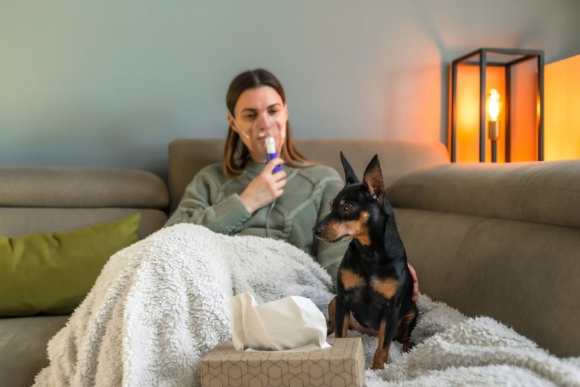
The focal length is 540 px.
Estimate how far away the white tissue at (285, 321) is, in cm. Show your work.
Opposite edges: (230, 321), (326, 321)
True span ≈ 15.3 cm
Span in pixels = 326 - 230 = 96 px
Depth = focal length * true span / span in pixels = 540 * 15.3 / 96 = 86.1 cm
